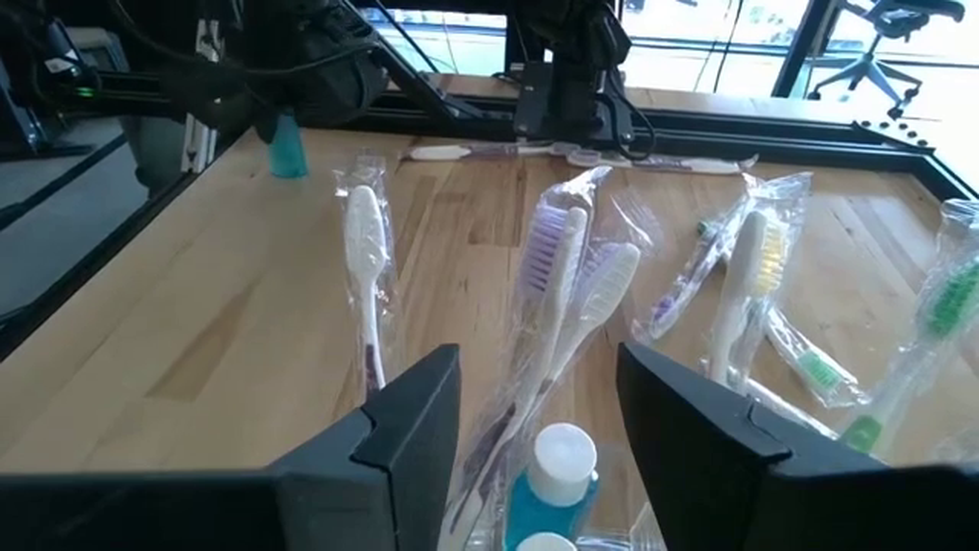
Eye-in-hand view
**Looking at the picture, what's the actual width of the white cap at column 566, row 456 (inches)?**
Approx. 0.8 in

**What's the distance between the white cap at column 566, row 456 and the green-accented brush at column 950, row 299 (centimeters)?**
Approx. 13.2 cm

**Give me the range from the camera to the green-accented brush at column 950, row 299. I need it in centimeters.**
Approx. 15.5 cm

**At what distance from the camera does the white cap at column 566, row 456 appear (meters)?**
Approx. 0.172 m

